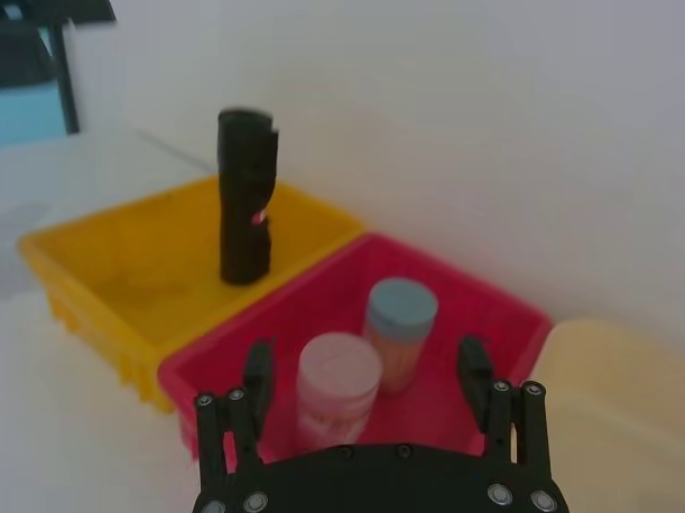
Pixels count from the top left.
1. Depth estimate for point [650, 81], please.
About 30.4 cm
2. closer to camera: point [462, 304] or point [480, 353]?
Point [480, 353]
3. What's the z-distance of point [665, 418] from the camera?
About 34.9 cm
4. distance from point [480, 353] to point [462, 304]?
About 23.4 cm
5. Let me know the depth of point [324, 123].
About 46.9 cm
6. What is the distance between the camera and point [277, 365]?
About 35.8 cm
7. What's the spatial distance between point [324, 123] and point [665, 418]?
About 40.5 cm
